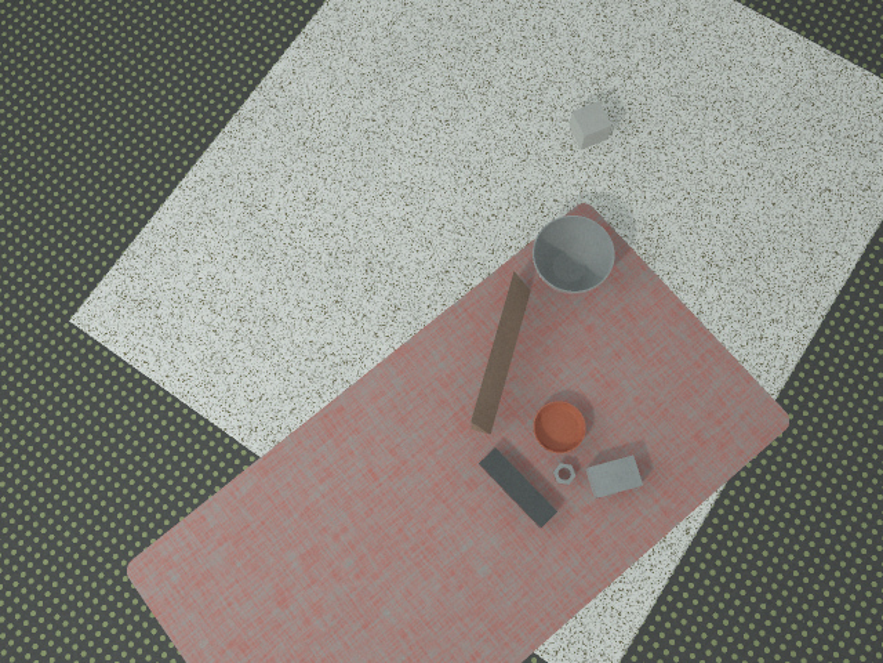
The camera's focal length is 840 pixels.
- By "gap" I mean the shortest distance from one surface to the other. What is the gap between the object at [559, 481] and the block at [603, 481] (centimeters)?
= 1.2
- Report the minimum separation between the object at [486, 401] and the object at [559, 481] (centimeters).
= 7.1
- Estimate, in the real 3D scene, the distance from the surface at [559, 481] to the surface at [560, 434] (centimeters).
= 4.7
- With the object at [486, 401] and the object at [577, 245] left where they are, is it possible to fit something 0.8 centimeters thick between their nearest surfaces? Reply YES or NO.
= YES
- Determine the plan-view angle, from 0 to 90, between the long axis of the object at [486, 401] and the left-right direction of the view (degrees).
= 74
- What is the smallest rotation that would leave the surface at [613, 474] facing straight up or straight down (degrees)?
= 0
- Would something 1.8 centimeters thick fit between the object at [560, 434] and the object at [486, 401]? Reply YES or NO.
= YES
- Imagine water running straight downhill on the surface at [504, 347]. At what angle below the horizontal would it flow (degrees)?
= 68
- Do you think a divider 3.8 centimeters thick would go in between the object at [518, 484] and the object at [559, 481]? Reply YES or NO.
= NO
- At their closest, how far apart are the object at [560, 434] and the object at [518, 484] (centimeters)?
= 3.3
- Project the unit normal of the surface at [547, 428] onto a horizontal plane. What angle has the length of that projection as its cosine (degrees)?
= 90
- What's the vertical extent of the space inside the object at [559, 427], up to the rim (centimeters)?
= 1.2
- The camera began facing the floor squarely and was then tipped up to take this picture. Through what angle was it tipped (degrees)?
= 15
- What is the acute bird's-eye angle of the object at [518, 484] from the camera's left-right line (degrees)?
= 46
